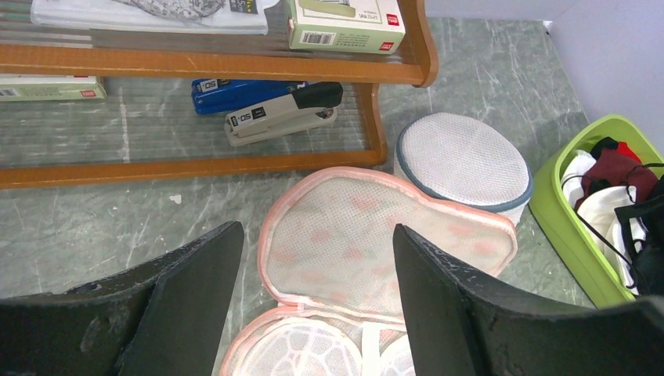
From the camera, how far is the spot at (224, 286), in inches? ~5.0 in
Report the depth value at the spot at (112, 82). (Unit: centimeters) ~40.7 cm
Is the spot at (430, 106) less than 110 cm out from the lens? yes
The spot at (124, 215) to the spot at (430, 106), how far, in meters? ~0.468 m
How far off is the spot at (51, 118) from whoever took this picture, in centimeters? ~37.6 cm
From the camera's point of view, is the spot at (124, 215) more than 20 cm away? yes
